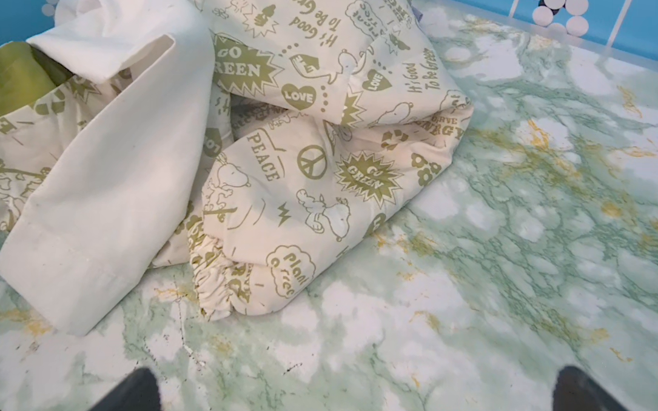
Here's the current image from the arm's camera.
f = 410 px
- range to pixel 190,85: 31cm
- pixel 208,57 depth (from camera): 31cm
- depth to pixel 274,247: 32cm
